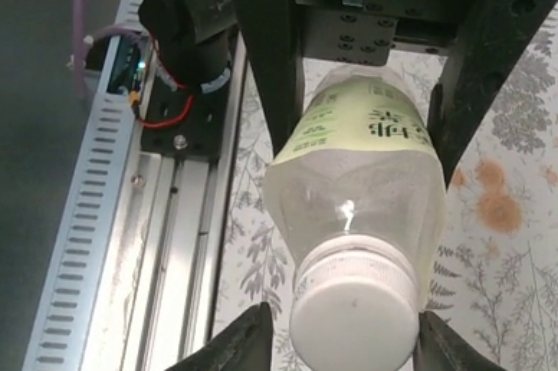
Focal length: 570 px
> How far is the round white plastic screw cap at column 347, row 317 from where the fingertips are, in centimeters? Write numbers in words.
Two centimetres
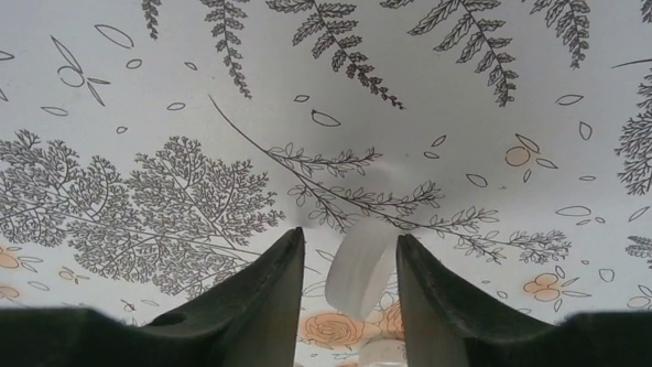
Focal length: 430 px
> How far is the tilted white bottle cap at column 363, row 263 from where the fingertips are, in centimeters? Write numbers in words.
One centimetre
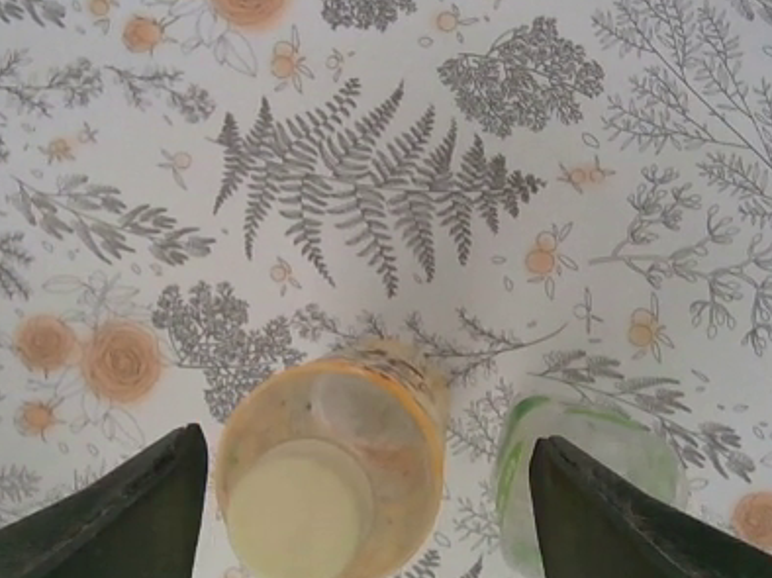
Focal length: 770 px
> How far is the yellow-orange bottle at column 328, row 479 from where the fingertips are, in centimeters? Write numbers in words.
Two centimetres
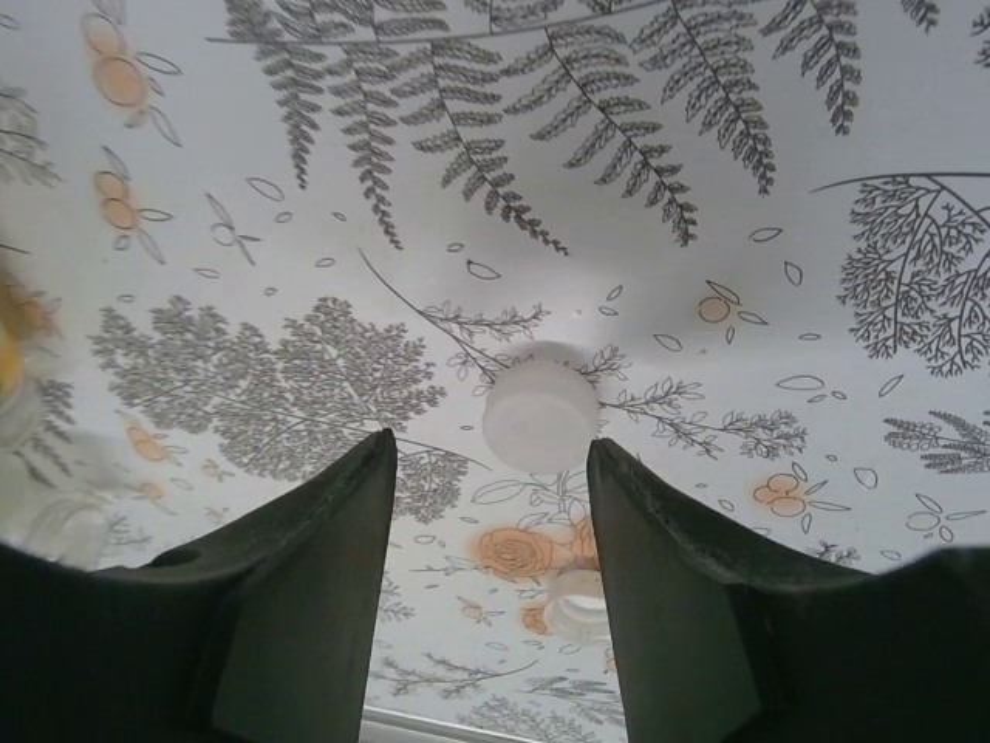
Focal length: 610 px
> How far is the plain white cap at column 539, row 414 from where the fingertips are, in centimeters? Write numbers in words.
Two centimetres
